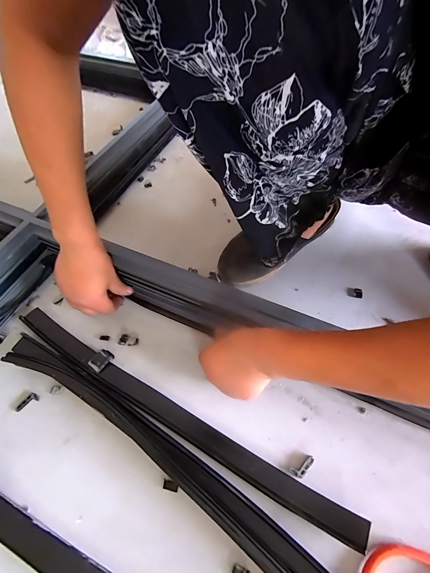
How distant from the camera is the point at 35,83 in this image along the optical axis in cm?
26.4

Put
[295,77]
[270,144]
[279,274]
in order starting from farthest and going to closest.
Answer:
[279,274] → [270,144] → [295,77]

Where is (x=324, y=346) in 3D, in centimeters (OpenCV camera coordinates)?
(9.9, 5.5, 24.3)

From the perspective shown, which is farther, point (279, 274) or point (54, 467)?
point (279, 274)

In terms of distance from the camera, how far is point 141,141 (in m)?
0.616

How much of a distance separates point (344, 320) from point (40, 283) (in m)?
0.518

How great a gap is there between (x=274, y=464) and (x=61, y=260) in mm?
375

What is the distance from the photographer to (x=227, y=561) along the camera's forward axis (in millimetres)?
286

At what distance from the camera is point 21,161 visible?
84.1cm

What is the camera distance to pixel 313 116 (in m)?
0.163

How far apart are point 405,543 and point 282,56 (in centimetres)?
44.9

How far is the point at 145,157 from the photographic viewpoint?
632 millimetres

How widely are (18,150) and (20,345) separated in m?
0.748

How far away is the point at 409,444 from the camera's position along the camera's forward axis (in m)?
0.339

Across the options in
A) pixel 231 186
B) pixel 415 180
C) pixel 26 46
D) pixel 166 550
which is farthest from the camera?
pixel 415 180

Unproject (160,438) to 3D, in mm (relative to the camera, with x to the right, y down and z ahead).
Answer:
(-70, 195, 345)

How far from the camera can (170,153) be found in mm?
663

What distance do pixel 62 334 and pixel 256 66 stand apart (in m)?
0.435

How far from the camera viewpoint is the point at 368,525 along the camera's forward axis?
0.935ft

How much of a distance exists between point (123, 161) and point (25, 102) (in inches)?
12.89

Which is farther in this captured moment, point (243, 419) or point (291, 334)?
point (243, 419)

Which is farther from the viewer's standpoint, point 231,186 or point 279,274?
point 279,274

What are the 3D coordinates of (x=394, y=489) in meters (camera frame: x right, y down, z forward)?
(0.209, 0.236, 0.312)
